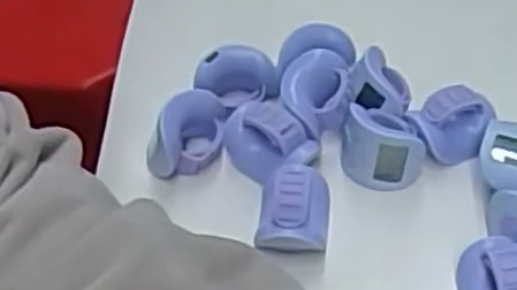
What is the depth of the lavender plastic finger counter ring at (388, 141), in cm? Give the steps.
Opposite edges: (382, 111), (382, 191)
Real span: about 3.6 cm
Span in pixels = 191 - 111 = 80 px
Focal length: about 840 px
Distance from the camera = focal length * real span / span in pixels = 840 * 3.6 / 80 = 37.8 cm
